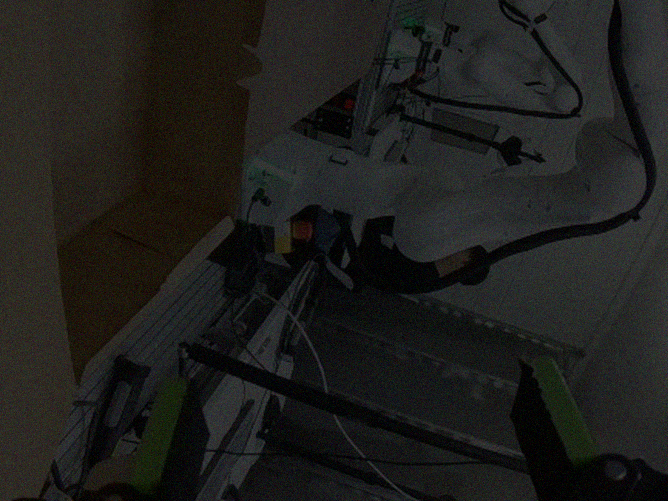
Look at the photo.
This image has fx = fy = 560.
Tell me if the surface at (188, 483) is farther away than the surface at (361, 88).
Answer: nope
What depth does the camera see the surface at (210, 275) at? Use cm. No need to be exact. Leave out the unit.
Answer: 103
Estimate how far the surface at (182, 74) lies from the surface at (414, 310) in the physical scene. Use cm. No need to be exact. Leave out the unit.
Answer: 437
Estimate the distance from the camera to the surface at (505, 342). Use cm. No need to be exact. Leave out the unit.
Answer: 437
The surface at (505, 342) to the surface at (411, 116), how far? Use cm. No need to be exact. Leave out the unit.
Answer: 248
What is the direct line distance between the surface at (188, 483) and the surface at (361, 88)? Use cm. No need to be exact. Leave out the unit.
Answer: 199
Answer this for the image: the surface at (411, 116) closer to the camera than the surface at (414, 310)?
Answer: yep
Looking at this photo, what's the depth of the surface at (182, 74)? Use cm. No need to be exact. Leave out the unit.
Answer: 36
